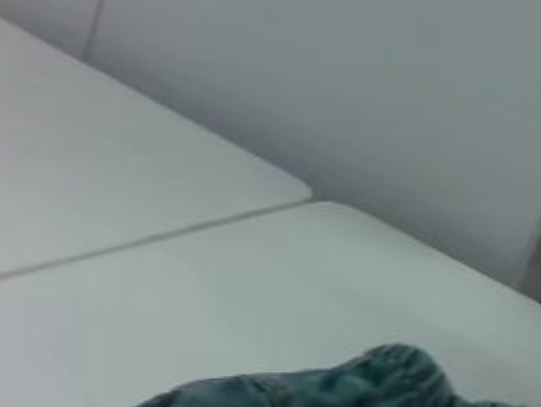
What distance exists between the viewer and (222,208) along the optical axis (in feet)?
2.544

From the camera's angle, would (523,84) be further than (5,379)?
Yes

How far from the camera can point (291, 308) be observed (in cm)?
66.3

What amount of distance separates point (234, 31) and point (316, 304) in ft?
1.051

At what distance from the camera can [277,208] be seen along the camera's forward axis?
2.681 feet

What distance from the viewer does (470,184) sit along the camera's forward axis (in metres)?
0.873

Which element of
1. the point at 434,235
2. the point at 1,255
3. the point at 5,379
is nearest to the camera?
the point at 5,379

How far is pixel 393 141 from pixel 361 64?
6.0 centimetres

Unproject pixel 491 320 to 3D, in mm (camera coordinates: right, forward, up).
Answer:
(135, 757, -72)

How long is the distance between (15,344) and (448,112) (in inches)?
17.38

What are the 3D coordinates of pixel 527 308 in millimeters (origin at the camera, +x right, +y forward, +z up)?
(167, 801, -68)

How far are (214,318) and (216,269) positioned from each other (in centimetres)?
6.6

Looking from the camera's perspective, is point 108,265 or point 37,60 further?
point 37,60

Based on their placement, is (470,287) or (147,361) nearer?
(147,361)

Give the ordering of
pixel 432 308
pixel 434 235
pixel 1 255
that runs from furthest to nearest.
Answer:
1. pixel 434 235
2. pixel 432 308
3. pixel 1 255

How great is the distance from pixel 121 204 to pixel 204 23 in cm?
26.8

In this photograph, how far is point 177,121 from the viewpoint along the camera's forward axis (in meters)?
0.923

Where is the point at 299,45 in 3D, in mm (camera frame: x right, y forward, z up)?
(21, 916, 115)

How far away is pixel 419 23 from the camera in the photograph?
876mm

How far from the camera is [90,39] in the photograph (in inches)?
39.20

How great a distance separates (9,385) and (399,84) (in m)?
0.472

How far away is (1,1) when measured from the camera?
3.368ft

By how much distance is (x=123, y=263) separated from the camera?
2.095ft
